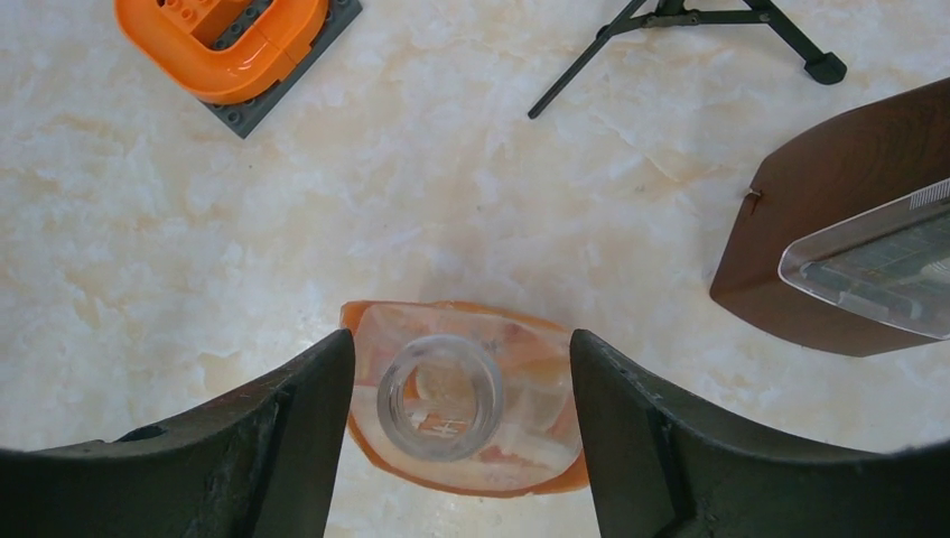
Suppose a pointer is wrongly resting on the orange bottle at (463, 414) instead of the brown metronome. To fix it, should it slide right or left in the picture? right
Which is safer from a crop that removes the top part of the photo, the orange bottle at (463, 414) or the brown metronome? the orange bottle
Pulled directly away from the camera, would the brown metronome lead the way ahead of the orange bottle at (463, 414)? yes
Someone facing the camera is told to glance toward the brown metronome. With 12 o'clock straight ahead, should they glance nearer 9 o'clock or 3 o'clock? 9 o'clock
Ranked by vertical place in the image, with rank 1 nearest the top edge, which of the brown metronome or the orange bottle at (463, 414) has the lower-numbered rank? the brown metronome
In a depth map from this camera where larger values mean farther, would the brown metronome have a larger value than the orange bottle at (463, 414)? yes
